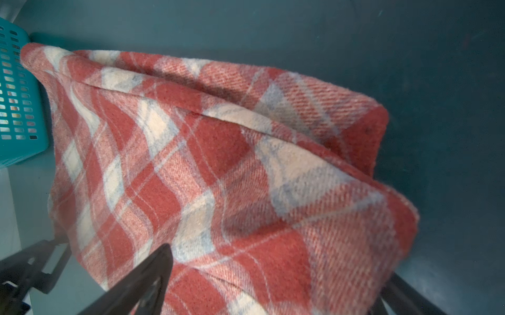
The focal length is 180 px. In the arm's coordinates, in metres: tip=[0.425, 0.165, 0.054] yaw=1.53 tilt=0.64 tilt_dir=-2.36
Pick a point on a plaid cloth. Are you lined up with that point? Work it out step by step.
Plaid cloth: at (216, 159)
Where the gripper would land if lowered straight down: (262, 246)
Error right in the image ≈ -0.041 m
Error up in the image ≈ 0.044 m
Image right, in the arm's axes = (cos(yaw), sin(yaw)) = (cos(1.53), sin(1.53)) = (0.041, 0.999)
Image up, in the arm's axes = (-sin(yaw), cos(yaw)) = (-0.999, 0.041)
Move = error right * image right + error up * image up = -0.041 * (0.041, 0.999) + 0.044 * (-0.999, 0.041) = (-0.046, -0.039) m
Goal = tip + move = (0.425, 0.165) + (-0.046, -0.039) = (0.379, 0.126) m
Distance to move = sqrt((-0.046)^2 + (-0.039)^2) = 0.060 m
Lined up (within 0.02 m)? 0.060 >= 0.02, so no
